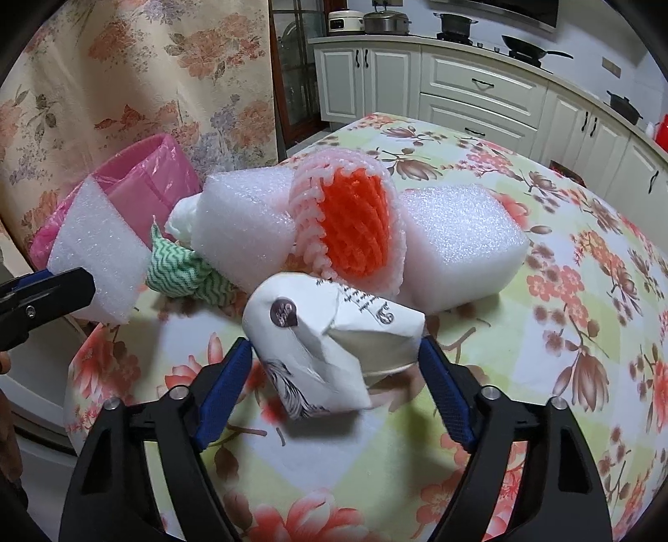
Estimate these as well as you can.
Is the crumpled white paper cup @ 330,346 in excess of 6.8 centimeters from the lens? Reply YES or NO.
YES
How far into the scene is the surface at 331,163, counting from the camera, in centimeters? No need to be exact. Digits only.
11
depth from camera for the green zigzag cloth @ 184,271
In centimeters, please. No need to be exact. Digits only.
15
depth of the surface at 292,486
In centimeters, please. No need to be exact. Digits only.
10
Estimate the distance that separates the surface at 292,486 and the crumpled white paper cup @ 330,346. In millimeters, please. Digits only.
83
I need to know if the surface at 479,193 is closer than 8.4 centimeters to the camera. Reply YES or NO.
NO
